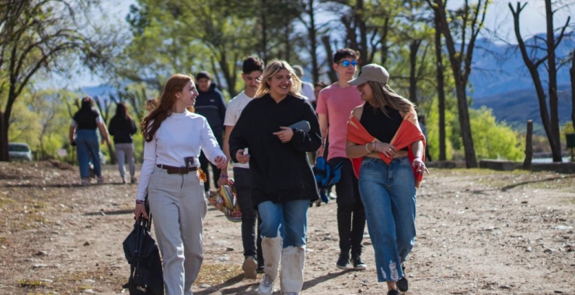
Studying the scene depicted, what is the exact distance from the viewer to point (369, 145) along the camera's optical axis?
7039 mm

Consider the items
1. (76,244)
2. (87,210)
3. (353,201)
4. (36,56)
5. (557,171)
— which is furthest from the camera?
(36,56)

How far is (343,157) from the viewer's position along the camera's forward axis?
8672 mm

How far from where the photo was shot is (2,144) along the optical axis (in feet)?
122

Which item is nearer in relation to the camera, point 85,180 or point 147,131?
point 147,131

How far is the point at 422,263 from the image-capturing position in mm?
9000

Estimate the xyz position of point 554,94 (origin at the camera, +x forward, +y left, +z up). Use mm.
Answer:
(26438, -7363, 1468)

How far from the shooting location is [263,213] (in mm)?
7023

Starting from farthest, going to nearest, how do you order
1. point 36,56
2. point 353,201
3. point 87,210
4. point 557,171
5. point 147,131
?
point 36,56, point 557,171, point 87,210, point 353,201, point 147,131

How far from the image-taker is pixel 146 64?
55.5 m

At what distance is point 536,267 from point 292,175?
2617 mm

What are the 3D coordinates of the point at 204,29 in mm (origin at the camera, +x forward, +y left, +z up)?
(50688, 4377, 6227)

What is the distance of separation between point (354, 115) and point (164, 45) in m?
48.4

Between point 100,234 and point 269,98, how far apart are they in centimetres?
589

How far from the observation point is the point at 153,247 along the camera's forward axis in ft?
22.8

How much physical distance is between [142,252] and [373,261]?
3.17m

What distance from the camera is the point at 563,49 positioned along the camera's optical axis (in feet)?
87.9

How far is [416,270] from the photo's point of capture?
28.3 ft

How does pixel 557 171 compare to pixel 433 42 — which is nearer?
pixel 557 171

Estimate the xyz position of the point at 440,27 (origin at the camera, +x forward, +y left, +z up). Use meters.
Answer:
(29.20, -4.65, 3.66)

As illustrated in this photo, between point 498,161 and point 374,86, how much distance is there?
56.8ft

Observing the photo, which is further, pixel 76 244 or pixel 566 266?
pixel 76 244

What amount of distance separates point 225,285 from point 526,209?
17.8ft
